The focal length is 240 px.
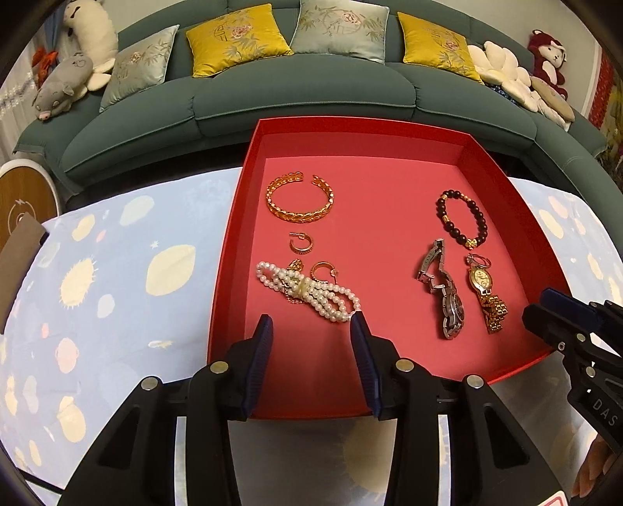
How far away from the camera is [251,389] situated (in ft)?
0.24

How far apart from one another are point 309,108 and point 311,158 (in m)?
0.49

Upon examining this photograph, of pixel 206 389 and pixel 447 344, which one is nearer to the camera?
pixel 206 389

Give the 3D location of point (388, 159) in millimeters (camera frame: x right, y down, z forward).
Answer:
(86, -116, 249)

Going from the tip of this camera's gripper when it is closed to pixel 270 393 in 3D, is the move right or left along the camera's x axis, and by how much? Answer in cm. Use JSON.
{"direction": "left", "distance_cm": 2.4}

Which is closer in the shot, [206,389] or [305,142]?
[206,389]

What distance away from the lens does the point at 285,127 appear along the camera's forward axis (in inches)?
8.78

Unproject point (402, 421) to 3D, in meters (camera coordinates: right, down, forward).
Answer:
(0.026, 0.046, 0.055)

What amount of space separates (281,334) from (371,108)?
0.72 m

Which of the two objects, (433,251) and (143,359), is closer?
(143,359)

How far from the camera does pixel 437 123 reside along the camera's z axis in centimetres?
64.3

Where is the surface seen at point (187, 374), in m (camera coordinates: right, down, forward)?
(-0.079, 0.071, 0.126)

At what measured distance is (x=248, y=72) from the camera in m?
0.60

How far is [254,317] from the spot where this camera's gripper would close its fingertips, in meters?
0.04

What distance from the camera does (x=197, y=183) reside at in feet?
0.76

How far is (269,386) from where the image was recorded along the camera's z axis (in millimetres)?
124

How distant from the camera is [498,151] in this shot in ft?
2.42

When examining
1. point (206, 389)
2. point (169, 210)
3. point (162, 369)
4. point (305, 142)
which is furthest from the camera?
point (305, 142)

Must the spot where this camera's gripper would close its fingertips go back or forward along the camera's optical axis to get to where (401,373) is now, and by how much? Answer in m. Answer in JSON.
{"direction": "back", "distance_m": 0.058}

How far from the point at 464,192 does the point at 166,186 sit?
0.34m

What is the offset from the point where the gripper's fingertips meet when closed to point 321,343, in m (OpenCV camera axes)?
(0.006, 0.014, 0.009)

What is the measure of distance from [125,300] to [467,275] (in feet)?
0.92

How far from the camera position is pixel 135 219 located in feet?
0.67

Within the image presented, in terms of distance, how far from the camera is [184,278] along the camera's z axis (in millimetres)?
166

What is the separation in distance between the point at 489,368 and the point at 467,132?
0.91 metres

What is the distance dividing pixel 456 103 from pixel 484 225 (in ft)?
2.36

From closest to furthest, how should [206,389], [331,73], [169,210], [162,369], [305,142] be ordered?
[206,389], [162,369], [169,210], [305,142], [331,73]
